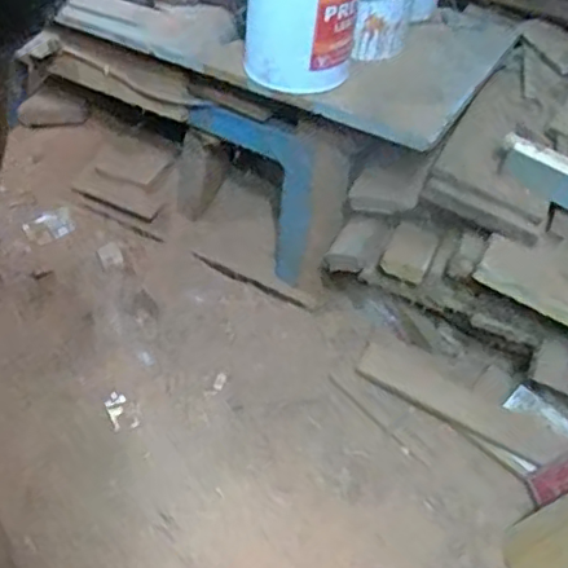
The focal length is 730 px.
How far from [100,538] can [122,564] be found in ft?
0.188

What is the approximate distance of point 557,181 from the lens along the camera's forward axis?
1167 millimetres

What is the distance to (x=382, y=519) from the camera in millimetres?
1293

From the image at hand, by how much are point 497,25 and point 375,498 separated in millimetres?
1004

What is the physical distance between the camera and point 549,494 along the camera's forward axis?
51.17 inches

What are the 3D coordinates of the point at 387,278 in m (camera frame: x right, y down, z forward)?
(0.191, -0.011, 1.390)

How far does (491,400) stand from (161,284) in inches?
27.08

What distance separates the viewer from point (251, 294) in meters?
1.536

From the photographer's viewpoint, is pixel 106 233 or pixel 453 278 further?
pixel 106 233

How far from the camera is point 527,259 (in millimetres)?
1199

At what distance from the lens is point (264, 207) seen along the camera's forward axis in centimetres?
157.7

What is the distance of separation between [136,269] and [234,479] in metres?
0.502

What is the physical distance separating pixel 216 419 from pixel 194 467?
0.107 m

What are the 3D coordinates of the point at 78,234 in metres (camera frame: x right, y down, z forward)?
(-0.466, -0.111, 1.623)

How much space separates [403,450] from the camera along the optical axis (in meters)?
1.373

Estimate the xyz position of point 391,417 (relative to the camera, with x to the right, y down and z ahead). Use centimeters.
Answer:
(19.8, 24.7, 140.6)

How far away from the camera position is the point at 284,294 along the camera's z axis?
1.538 metres

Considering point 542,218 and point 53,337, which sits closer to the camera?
point 542,218

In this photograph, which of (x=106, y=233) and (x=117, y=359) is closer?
(x=117, y=359)

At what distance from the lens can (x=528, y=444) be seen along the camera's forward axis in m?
1.346

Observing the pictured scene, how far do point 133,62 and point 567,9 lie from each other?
872 millimetres

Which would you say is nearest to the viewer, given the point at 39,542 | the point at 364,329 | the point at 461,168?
the point at 39,542

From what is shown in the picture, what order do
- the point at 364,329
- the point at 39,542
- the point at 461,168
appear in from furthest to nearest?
the point at 364,329 > the point at 461,168 > the point at 39,542
